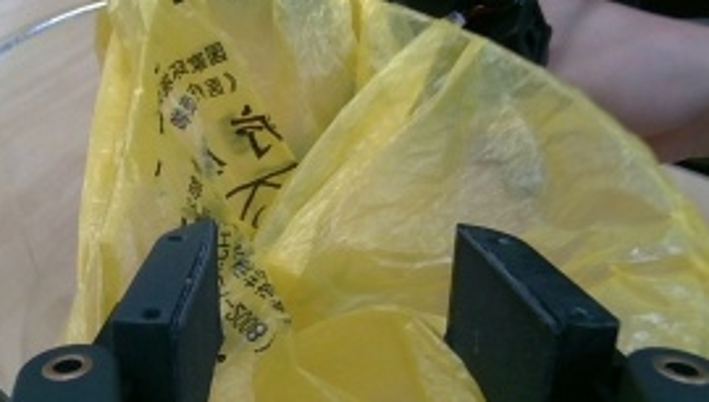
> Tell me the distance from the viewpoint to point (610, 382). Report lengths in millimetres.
Around 76 millimetres.
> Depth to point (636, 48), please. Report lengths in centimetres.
Around 24.3 centimetres.
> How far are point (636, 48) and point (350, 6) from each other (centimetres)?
Around 12.2 centimetres.
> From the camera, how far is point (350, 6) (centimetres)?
Around 19.7 centimetres.
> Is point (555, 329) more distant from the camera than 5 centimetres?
Yes.
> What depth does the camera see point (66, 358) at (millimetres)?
Around 64 millimetres.
